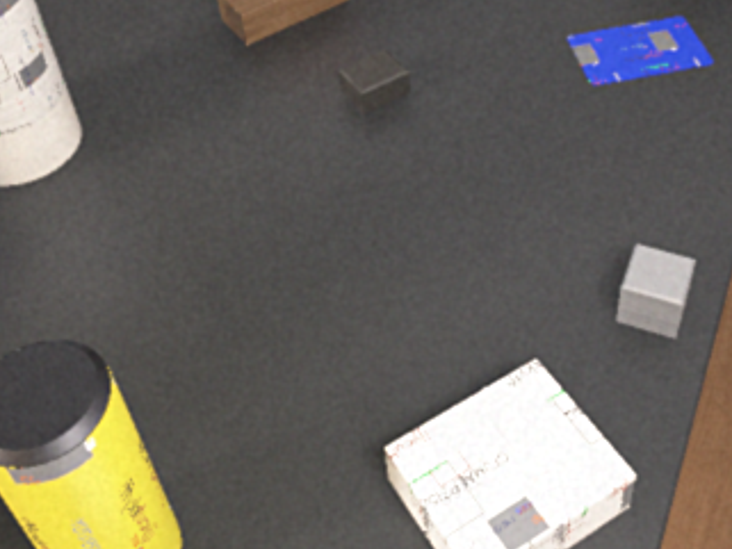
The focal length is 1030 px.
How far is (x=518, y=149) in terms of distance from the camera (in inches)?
24.83

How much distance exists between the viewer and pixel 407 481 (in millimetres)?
468

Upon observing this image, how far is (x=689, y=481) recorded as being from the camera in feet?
4.64

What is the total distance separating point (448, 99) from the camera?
0.67 m

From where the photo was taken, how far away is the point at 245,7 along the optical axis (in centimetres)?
70.2

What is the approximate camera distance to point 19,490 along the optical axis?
38.5 cm
